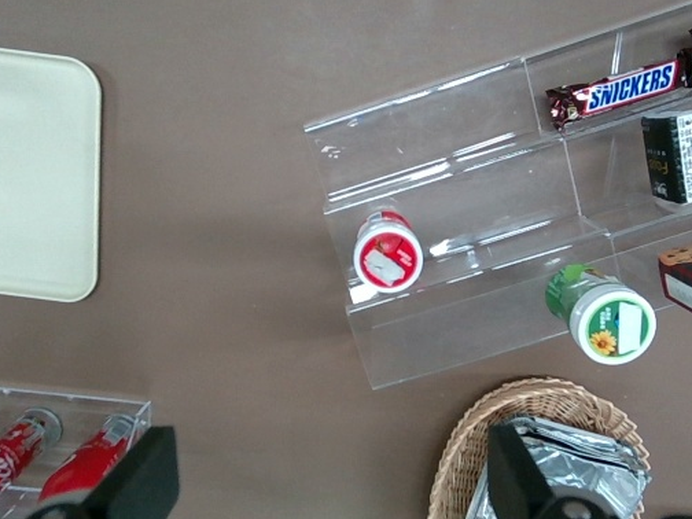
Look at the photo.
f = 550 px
From the lens, the spot at <78, 229> is about 60cm away.
From the lens, the spot at <522, 348> is about 58cm away.
A string stretched from the spot at <522, 348> to the spot at <434, 83> would measure 29cm.
Measured from the camera, the spot at <481, 411> is 58cm away.
The spot at <180, 135> is at a depth of 56cm.
The Euclidean distance from the spot at <78, 229> to the spot at <232, 35> measures 26cm.
